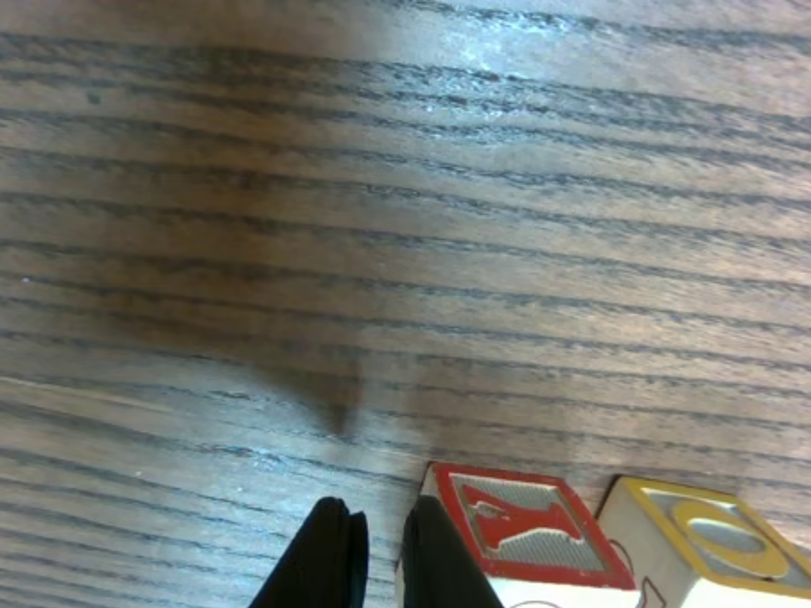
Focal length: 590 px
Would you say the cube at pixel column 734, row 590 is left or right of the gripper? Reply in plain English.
Easy: right.
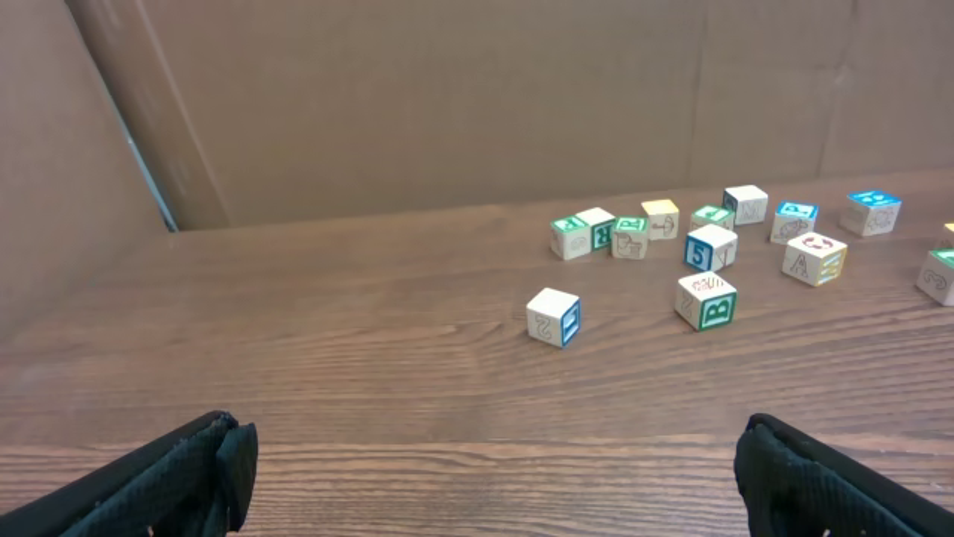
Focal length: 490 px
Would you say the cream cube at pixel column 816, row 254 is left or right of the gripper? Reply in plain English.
Easy: right.
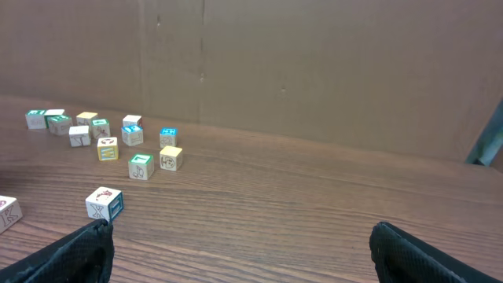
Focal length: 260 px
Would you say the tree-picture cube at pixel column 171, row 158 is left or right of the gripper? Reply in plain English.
Easy: left.
